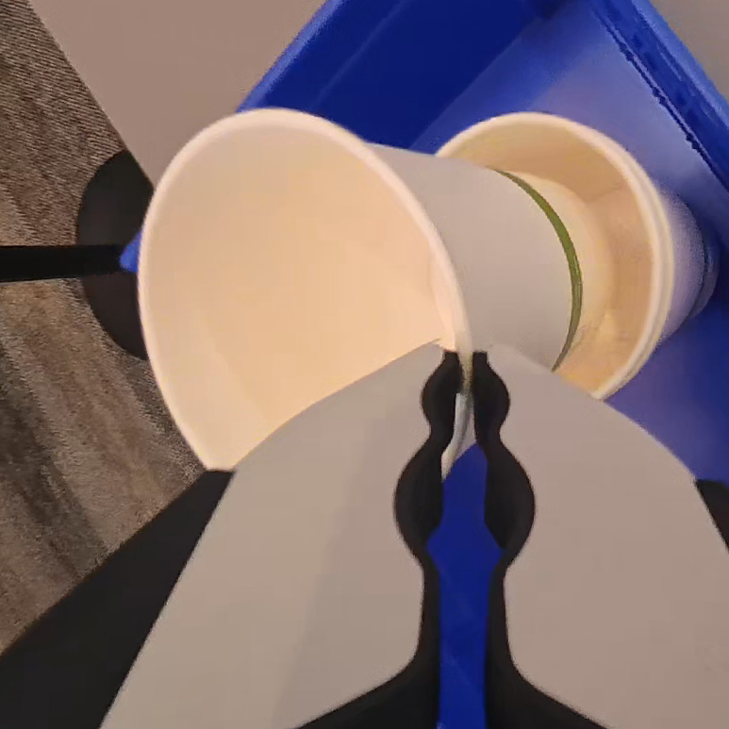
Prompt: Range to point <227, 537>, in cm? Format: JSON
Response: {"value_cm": 8.7}

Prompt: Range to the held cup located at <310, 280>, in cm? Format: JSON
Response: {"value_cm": 17.5}

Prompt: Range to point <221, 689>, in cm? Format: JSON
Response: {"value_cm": 6.9}

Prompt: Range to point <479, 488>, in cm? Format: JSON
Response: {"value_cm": 35.4}

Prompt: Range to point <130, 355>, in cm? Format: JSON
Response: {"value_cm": 142.9}

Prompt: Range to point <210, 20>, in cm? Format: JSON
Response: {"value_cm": 41.8}

